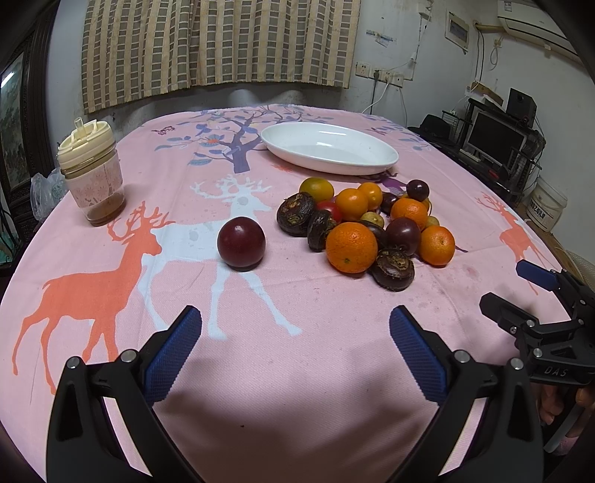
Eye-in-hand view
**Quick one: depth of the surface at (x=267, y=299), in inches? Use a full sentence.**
The range from the camera to the surface at (x=267, y=299) is 6.7 inches.

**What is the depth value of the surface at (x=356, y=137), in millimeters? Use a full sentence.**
From where the picture was taken, the surface at (x=356, y=137) is about 465 millimeters away.

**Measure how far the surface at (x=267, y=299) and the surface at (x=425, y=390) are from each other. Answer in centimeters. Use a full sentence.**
A straight line from the surface at (x=267, y=299) to the surface at (x=425, y=390) would be 12.9 centimeters long.

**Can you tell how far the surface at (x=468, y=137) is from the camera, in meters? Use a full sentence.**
The estimated depth of the surface at (x=468, y=137) from the camera is 1.157 meters.

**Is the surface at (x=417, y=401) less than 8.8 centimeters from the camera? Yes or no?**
no

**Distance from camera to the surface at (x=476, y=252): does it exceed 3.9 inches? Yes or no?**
yes

